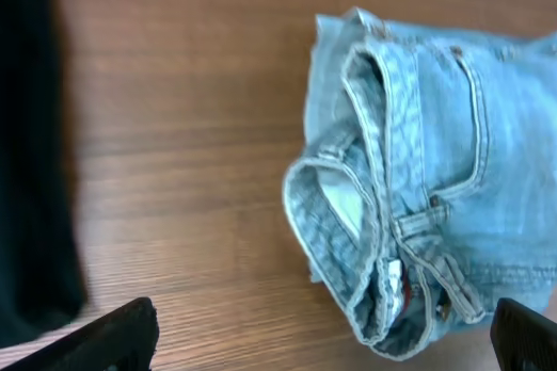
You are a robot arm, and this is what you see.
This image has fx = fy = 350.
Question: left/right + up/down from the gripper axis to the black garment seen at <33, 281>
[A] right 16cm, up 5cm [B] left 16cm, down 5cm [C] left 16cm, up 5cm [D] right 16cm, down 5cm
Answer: B

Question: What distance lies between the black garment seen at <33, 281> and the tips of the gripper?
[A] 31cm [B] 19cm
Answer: B

